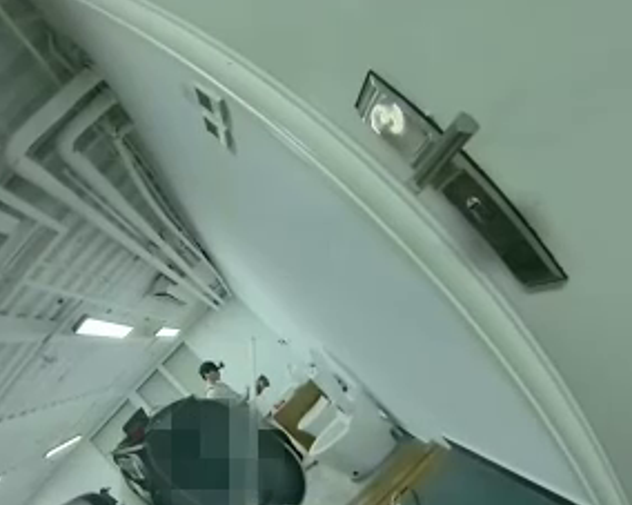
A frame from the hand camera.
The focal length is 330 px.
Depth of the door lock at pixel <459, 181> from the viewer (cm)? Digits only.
39.6
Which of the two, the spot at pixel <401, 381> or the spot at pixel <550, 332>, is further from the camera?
spot at pixel <401, 381>
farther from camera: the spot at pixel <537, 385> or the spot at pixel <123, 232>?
spot at pixel <123, 232>
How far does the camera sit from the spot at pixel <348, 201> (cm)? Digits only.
64.4
